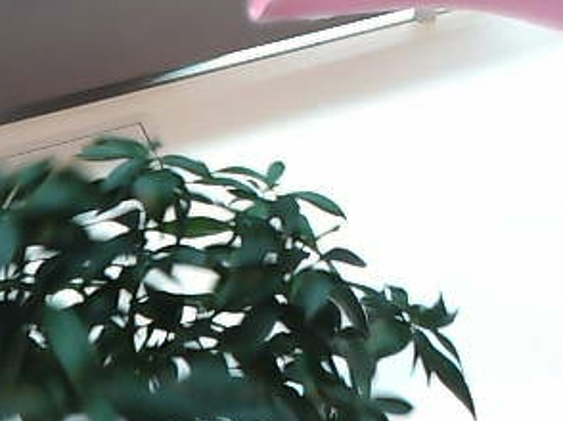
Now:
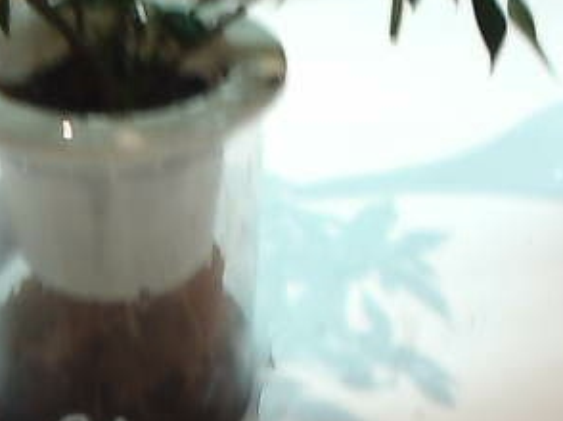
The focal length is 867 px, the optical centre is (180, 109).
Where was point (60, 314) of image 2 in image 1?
out of view
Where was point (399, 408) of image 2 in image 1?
out of view
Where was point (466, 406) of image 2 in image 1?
out of view
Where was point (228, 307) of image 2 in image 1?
out of view
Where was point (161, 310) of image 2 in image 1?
out of view
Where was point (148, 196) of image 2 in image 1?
out of view
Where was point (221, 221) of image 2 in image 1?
out of view
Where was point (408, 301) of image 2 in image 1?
out of view
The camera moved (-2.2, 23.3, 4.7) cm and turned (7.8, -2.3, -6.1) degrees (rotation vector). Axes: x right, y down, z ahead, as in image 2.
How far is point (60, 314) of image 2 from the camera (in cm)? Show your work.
Match in image 1: out of view, so can't triangulate
Depth ~ 27.6 cm
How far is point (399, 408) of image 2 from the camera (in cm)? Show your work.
Match in image 1: out of view, so can't triangulate
Depth ~ 32.7 cm
